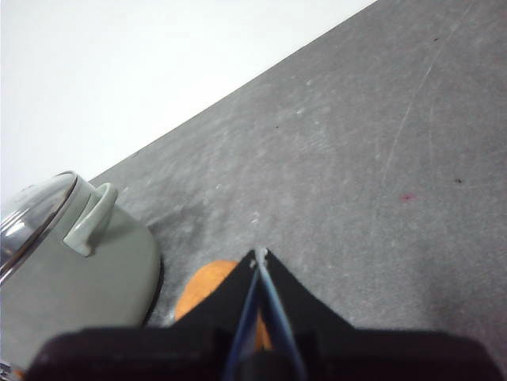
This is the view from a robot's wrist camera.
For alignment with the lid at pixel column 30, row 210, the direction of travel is left.
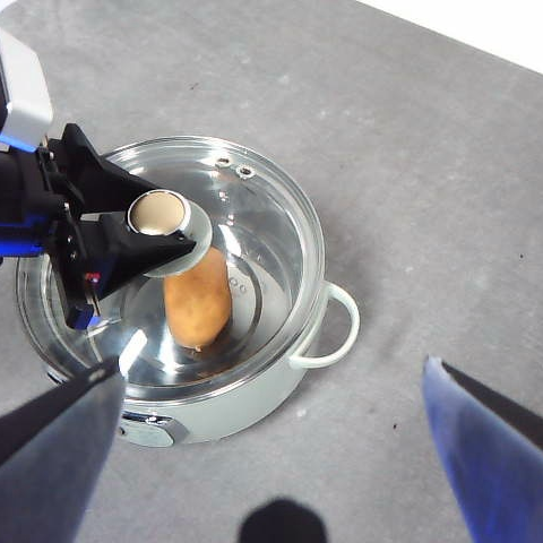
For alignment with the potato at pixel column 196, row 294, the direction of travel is left.
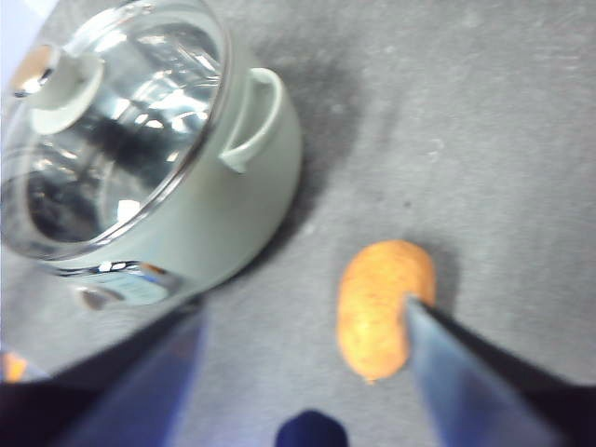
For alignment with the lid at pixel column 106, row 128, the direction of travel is left.
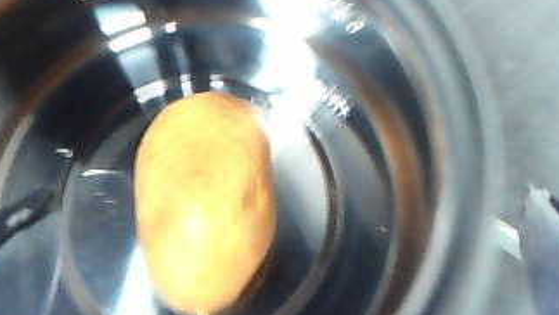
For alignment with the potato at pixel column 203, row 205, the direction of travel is left.
